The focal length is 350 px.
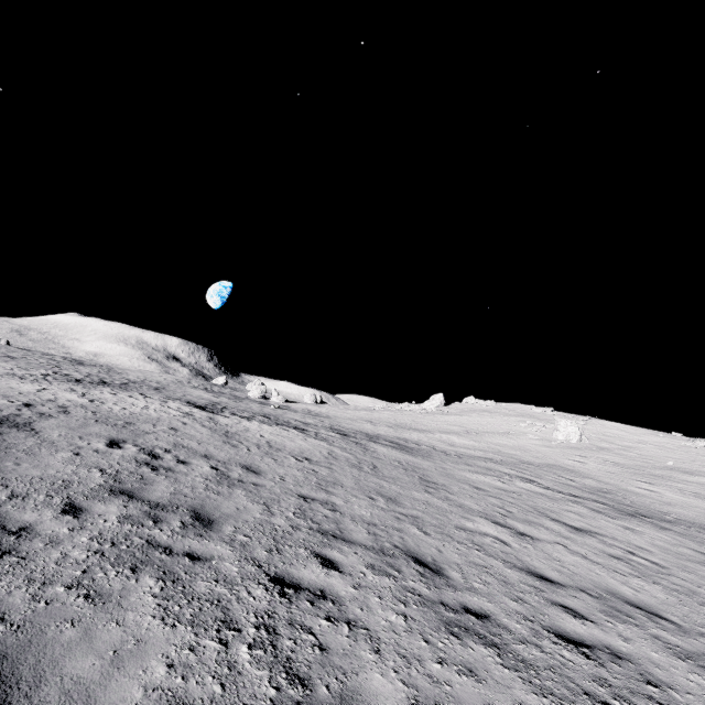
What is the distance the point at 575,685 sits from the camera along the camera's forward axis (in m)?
4.06

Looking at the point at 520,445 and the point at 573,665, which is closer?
the point at 573,665

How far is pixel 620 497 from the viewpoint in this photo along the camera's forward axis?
18344 mm

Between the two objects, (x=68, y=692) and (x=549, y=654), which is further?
(x=549, y=654)

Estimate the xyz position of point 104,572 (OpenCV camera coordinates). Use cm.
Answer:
(-295, 261, 419)

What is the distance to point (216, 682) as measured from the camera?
3037 millimetres

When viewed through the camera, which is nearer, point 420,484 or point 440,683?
point 440,683

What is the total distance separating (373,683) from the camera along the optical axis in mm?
3428

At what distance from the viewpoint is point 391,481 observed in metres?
12.7

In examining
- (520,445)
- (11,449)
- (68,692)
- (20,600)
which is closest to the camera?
(68,692)

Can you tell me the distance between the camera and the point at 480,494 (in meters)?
13.6

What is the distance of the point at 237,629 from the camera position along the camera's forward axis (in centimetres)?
375

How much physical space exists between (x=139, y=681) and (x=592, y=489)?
74.2ft

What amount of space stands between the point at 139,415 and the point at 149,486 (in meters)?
9.56

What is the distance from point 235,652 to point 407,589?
289cm

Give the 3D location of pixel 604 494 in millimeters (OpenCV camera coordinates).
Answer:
(13244, 7448, 18547)

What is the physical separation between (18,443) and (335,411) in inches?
1810

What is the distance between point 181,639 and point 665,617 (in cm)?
818

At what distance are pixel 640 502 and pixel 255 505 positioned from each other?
1988cm

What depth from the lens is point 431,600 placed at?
17.2ft

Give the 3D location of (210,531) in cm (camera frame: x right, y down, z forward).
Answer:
(-238, 301, 592)

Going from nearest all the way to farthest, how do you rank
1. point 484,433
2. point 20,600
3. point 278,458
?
point 20,600 < point 278,458 < point 484,433

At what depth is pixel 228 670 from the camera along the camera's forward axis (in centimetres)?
320
